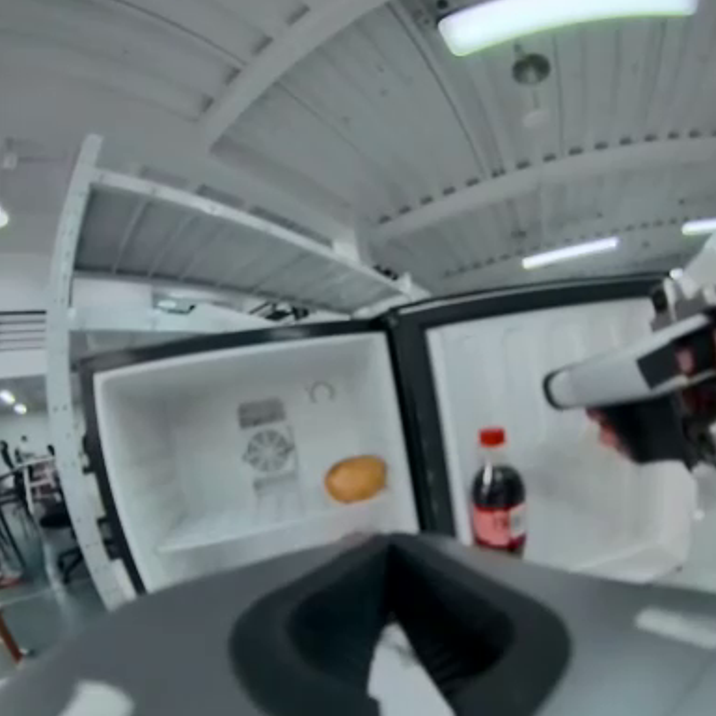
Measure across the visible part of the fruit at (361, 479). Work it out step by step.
True span ~ 8.9 cm
Endpoints: (325, 479), (386, 479)
Span in pixels = 386 - 325 = 61 px
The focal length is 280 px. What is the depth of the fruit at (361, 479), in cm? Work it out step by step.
Depth = focal length * true span / span in pixels = 280 * 8.9 / 61 = 40.9 cm
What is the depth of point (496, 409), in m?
0.331
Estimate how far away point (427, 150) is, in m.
1.675
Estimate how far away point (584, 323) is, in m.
0.307
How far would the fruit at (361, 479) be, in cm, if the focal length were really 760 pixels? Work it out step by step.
Depth = focal length * true span / span in pixels = 760 * 8.9 / 61 = 110.9 cm
